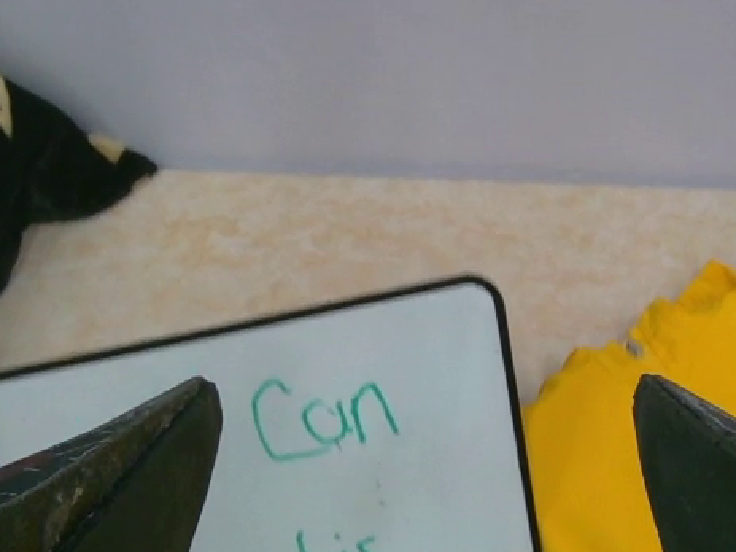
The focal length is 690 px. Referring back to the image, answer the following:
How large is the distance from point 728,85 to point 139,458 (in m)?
0.663

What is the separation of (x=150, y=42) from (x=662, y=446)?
0.654m

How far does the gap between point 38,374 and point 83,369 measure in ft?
0.075

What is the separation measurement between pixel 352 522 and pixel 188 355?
0.459 feet

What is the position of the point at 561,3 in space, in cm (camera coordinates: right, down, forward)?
(16.9, -23.6, 58.5)

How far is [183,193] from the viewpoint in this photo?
0.753 meters

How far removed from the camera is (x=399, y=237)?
2.255 ft

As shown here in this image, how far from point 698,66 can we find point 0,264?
673 millimetres

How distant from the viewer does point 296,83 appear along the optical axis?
684 mm

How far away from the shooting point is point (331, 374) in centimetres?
38.9

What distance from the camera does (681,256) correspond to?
640 mm

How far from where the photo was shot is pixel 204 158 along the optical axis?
0.773m

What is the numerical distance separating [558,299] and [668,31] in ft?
0.847

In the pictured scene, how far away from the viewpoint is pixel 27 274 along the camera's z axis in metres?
0.696

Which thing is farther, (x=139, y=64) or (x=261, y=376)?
(x=139, y=64)

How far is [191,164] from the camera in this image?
781 mm

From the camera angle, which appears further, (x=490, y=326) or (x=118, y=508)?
(x=490, y=326)

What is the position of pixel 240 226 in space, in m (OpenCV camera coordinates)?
(-0.126, -0.049, 0.714)

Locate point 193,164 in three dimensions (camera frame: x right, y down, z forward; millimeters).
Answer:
(-188, -121, 780)

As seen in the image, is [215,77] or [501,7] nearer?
[501,7]

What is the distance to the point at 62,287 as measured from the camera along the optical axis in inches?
26.78

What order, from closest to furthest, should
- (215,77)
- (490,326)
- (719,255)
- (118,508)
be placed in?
(118,508) < (490,326) < (719,255) < (215,77)

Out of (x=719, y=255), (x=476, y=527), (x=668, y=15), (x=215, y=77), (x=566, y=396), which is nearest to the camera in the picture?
(x=476, y=527)
